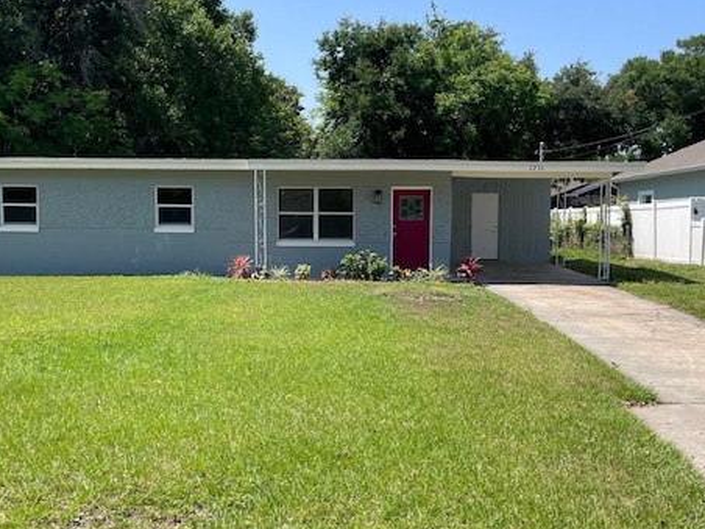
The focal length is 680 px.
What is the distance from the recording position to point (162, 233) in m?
15.8

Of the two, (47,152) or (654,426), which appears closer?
(654,426)

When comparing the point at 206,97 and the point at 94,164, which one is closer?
the point at 94,164

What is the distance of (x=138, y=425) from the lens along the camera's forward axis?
182 inches

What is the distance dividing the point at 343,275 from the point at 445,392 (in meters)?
9.54

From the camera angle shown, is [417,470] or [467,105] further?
[467,105]

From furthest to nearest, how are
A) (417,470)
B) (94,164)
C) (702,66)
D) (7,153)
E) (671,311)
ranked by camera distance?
(702,66), (7,153), (94,164), (671,311), (417,470)

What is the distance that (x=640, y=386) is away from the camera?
6.20 meters

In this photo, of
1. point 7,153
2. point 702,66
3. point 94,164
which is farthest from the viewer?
point 702,66

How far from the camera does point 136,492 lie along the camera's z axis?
362 cm

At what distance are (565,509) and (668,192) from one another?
2336 cm

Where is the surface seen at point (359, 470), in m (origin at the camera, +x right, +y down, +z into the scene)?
(0.04, 1.20, 3.95)

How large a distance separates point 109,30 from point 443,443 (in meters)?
23.8

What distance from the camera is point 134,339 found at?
748 cm

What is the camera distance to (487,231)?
19.6 meters

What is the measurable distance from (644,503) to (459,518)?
41.8 inches

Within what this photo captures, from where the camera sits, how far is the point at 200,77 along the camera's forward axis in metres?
27.3

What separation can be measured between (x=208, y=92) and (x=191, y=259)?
13.7 metres

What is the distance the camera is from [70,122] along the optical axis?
22.9 meters

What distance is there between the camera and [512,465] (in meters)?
4.08

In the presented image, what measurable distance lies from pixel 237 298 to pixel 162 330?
299 centimetres

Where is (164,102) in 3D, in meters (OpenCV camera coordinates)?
(-7.56, -6.51, 27.28)

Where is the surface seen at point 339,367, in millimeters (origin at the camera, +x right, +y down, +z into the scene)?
(-126, 961, 6355)
